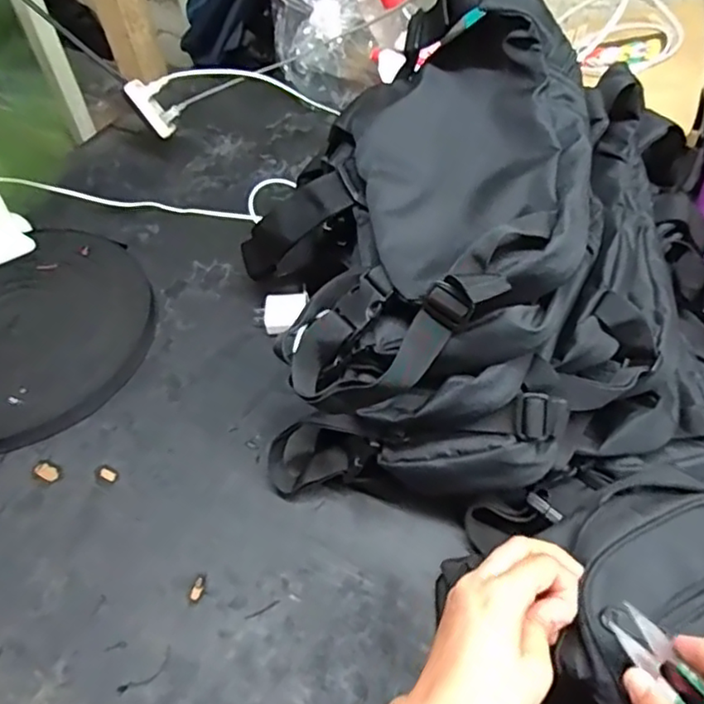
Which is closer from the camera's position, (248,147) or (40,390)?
(40,390)

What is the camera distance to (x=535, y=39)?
0.445 meters

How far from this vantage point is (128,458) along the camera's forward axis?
0.576m

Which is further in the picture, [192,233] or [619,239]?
[192,233]

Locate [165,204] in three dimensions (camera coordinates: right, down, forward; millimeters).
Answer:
(-249, -198, 821)

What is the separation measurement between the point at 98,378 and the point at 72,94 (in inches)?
36.18

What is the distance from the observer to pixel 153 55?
3.822 feet

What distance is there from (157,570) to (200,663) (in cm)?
8.3

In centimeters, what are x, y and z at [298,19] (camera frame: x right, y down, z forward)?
(-8.0, -50.0, 90.6)

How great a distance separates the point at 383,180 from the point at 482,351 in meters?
0.171

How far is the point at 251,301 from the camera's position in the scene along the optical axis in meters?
0.705

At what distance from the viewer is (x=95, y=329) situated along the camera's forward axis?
0.655 meters

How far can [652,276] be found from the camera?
51.9 cm

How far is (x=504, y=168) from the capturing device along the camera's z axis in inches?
18.32

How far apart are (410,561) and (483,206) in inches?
11.13

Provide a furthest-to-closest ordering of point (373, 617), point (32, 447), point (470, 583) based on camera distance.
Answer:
point (32, 447), point (373, 617), point (470, 583)

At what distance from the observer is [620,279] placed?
1.565 ft

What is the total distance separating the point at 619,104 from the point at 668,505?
33.8 centimetres

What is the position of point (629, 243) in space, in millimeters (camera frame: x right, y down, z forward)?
(230, -91, 502)

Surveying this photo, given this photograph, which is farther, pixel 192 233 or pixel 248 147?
pixel 248 147

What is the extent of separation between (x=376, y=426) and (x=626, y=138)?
335mm

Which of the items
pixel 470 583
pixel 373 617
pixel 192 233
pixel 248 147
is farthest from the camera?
pixel 248 147

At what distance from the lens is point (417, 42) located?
51.2 cm
